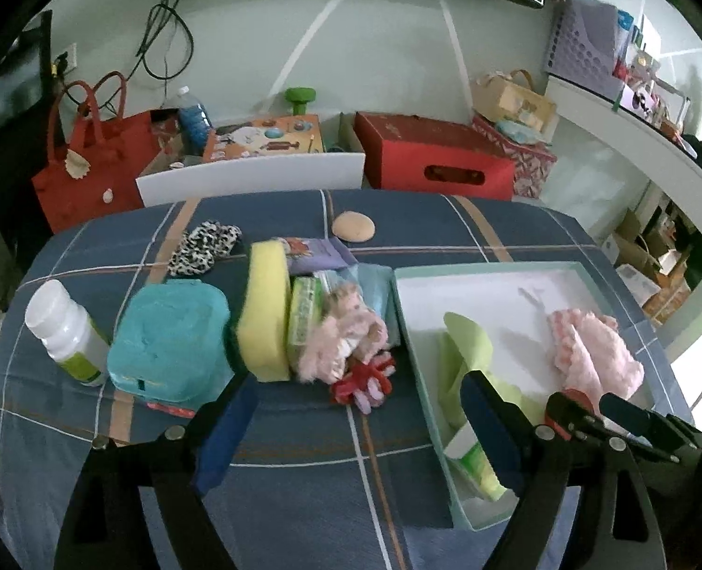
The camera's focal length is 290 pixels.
How far do you reckon pixel (549, 157) is from the yellow sponge at (265, 312)? Report lengths in centimetres.

~79.5cm

What is the distance between the camera and pixel (473, 118)? Report lengths in centimetres.

~66.7cm

Determine whether the tan puff at (353, 226) is located at a distance greater than 25cm from the camera.

yes

Find the distance between the teal wipes pack at (170, 335) and the camera. Report lengths in centimetres.

~14.0cm

Looking from the camera, how much further away is pixel (578, 393) than pixel (243, 510)? Report lengths in centimetres.

~4.9cm

How far is pixel (461, 223) located from the tan puff at (353, 226)? Report lengths in centimetres.

~16.6cm

Estimate the camera's range to the yellow sponge at (265, 312). Report lengths in centimetres.

~17.6cm

Tell me the distance from the viewpoint to pixel (461, 223). Report lengths in centimetres.

~38.8cm

